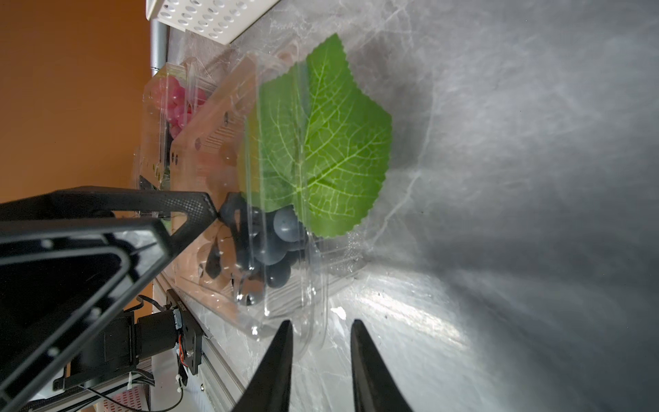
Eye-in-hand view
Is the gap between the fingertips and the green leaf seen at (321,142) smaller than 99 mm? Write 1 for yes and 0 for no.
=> 1
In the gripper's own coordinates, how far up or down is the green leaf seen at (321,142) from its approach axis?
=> 66 mm up
